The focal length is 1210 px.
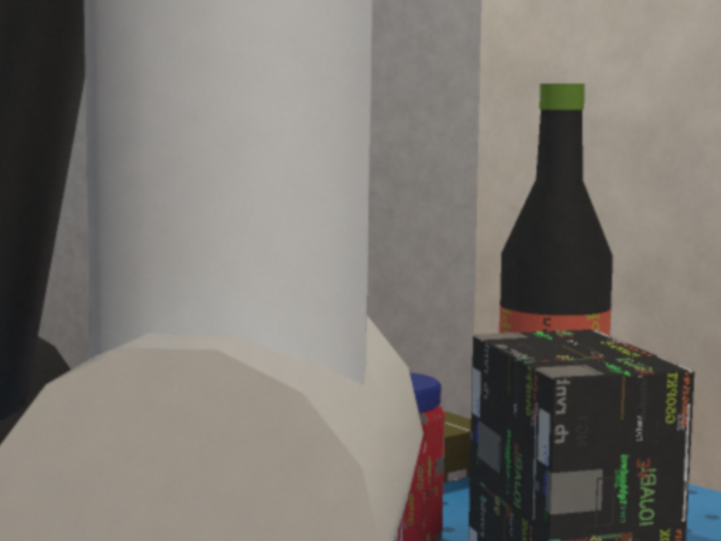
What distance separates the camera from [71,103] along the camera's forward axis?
17.64 inches

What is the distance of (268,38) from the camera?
0.288 metres

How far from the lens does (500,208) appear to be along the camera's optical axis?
1305 mm

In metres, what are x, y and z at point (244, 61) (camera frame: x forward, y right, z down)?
(0.288, -0.027, -0.050)

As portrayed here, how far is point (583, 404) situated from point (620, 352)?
0.192ft

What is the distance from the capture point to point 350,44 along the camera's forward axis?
0.998 ft

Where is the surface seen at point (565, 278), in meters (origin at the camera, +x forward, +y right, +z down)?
(0.790, 0.134, 0.006)

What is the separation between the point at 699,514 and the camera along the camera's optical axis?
0.855 meters

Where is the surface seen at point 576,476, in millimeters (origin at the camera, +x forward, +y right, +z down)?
(523, 94, 89)

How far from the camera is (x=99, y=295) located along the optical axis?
31.3 centimetres

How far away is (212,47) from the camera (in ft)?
0.938

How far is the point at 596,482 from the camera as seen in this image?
0.526 metres

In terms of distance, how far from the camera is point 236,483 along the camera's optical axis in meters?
0.283
